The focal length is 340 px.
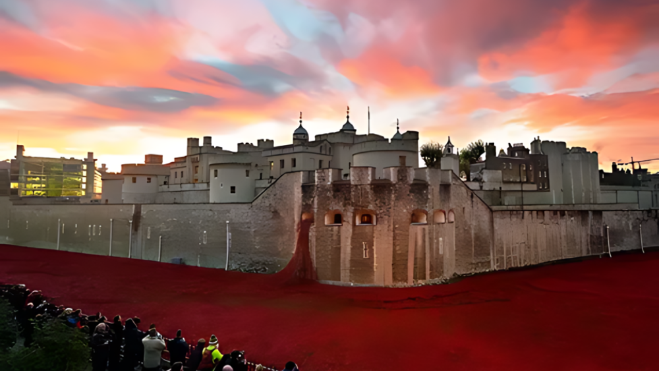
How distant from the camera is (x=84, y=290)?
62.7 feet

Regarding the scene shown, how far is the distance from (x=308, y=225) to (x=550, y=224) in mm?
19179

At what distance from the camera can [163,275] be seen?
2259 cm

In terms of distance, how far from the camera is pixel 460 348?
11.9 metres

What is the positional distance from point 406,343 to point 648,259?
2847 cm

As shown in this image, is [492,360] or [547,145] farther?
[547,145]

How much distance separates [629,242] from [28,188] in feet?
289

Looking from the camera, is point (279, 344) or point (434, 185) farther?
point (434, 185)

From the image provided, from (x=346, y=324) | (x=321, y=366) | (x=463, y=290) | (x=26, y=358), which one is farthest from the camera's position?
(x=463, y=290)

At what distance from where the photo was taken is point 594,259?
93.6 feet

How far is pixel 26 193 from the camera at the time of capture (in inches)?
2456

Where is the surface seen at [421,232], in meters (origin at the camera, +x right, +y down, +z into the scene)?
(5.15, 2.66, 19.33)

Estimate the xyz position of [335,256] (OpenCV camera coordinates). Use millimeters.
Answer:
(355, 4035, 19547)

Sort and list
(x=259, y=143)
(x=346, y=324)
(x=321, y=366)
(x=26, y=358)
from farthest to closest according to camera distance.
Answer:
(x=259, y=143), (x=346, y=324), (x=321, y=366), (x=26, y=358)

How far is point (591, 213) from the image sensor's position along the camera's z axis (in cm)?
2928

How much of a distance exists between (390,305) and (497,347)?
16.9ft

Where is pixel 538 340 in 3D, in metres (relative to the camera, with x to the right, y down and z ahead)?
(7.59, 5.62, 12.51)

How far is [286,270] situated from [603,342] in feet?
48.8

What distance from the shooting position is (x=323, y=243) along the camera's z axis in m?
19.8

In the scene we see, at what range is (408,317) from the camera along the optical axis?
48.0 ft

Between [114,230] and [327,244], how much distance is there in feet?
70.2

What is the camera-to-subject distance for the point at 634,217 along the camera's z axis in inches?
1257

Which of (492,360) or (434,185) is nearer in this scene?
(492,360)
